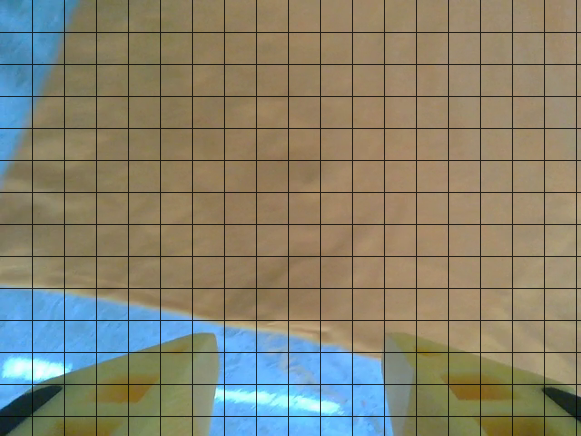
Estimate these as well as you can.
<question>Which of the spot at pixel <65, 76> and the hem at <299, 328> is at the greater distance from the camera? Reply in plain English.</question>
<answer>My answer is the hem at <299, 328>.</answer>
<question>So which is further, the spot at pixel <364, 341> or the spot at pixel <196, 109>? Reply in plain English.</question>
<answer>Farther: the spot at pixel <364, 341></answer>
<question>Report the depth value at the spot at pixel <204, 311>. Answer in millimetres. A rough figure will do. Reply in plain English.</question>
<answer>I'd estimate 162 millimetres.</answer>
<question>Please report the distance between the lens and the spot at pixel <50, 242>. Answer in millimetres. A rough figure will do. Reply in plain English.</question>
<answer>Maybe 137 millimetres.</answer>
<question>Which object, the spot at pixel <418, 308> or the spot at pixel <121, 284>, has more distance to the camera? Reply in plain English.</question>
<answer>The spot at pixel <418, 308> is the more distant one.</answer>
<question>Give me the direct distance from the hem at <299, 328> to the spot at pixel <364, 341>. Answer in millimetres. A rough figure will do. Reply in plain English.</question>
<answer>40 millimetres or so.</answer>
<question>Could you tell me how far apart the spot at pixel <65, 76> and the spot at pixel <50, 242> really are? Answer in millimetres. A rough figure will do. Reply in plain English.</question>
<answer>Just about 64 millimetres.</answer>
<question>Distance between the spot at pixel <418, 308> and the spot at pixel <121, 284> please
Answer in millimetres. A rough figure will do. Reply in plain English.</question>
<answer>157 millimetres or so.</answer>
